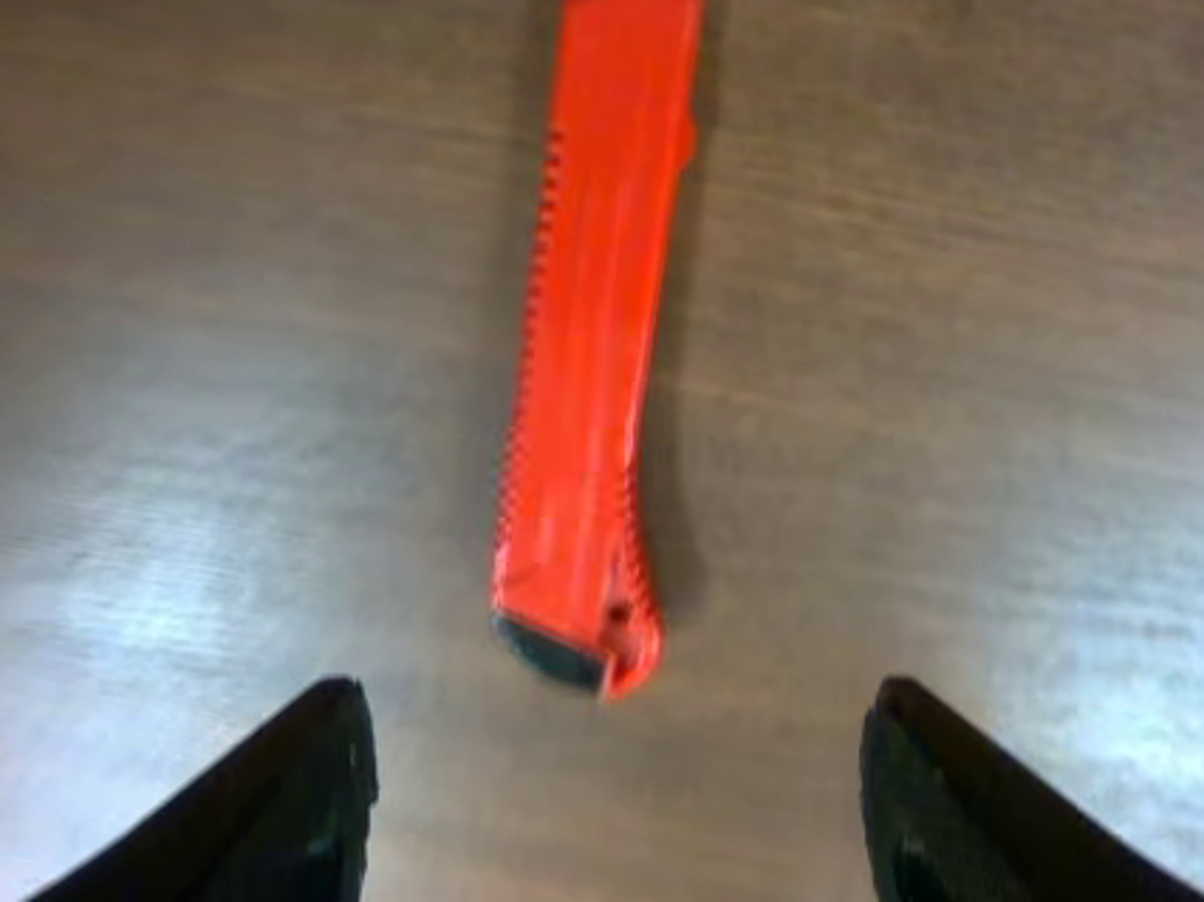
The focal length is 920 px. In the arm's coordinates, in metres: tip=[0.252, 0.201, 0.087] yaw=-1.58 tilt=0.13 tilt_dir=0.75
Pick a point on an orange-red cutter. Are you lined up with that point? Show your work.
Orange-red cutter: at (600, 309)
Going straight down, the gripper lands at: (668, 390)
Error right in the image ≈ -0.012 m
Error up in the image ≈ 0.020 m
Image right, in the arm's axes = (cos(yaw), sin(yaw)) = (cos(-1.58), sin(-1.58)) = (-0.009, -1.000)
Image up, in the arm's axes = (-sin(yaw), cos(yaw)) = (1.000, -0.009)
Move = error right · image right + error up · image up = -0.012 · (-0.009, -1.000) + 0.020 · (1.000, -0.009) = (0.020, 0.012) m
New position = tip + move = (0.252, 0.201) + (0.020, 0.012) = (0.272, 0.213) m
Length of the move = √(0.020² + 0.012²) = 0.023 m
Lined up (within 0.02 m)? 0.023 ≥ 0.02, so no
